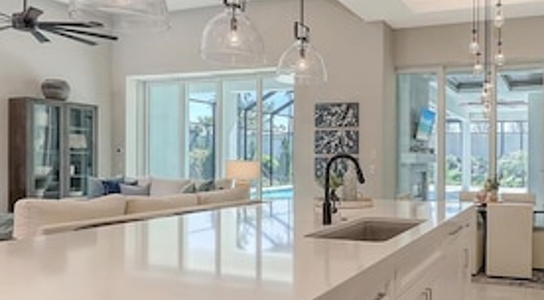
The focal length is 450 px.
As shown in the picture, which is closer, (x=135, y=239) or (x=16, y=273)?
(x=16, y=273)

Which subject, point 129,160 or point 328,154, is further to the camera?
point 129,160

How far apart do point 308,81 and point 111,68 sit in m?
6.18

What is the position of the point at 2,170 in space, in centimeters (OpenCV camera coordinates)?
(-331, 30, 715)

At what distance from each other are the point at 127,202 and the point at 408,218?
2.07 meters

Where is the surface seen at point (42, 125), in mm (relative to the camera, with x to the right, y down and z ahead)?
(-2896, -305, 7255)

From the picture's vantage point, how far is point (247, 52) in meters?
2.83

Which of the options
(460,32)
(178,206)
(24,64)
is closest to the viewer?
(178,206)

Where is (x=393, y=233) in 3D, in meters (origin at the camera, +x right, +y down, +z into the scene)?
(0.69, 0.47, 2.42)

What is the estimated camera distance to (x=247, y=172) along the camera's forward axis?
656 centimetres

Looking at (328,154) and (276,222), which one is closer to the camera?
(276,222)

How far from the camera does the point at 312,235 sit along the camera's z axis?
6.32 ft

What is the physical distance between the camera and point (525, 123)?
5993 mm

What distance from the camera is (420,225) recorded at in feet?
6.82

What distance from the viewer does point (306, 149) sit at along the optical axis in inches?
273

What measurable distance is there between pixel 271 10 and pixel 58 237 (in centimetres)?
579

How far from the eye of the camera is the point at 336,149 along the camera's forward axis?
6.62 m

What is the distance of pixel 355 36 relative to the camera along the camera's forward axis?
6.53 m

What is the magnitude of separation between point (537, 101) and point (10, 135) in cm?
726

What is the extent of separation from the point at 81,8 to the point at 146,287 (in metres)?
1.52

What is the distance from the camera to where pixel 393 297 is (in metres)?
1.58

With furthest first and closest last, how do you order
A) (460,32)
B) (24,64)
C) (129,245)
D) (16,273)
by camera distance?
(24,64)
(460,32)
(129,245)
(16,273)

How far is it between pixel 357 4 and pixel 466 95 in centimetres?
239
